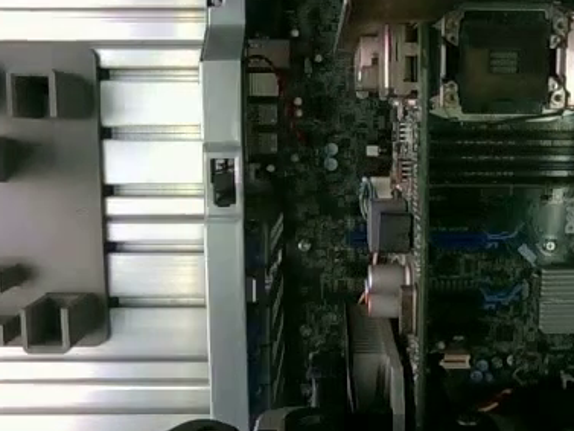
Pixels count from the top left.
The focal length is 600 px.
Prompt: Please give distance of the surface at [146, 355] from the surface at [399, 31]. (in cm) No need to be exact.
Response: about 37 cm

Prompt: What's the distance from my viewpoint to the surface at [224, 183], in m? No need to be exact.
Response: about 0.25 m

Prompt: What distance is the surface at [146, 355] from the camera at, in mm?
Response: about 442 mm

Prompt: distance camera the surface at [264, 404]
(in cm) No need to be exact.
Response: about 30 cm

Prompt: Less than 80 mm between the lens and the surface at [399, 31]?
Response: no

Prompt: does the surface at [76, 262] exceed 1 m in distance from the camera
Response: no

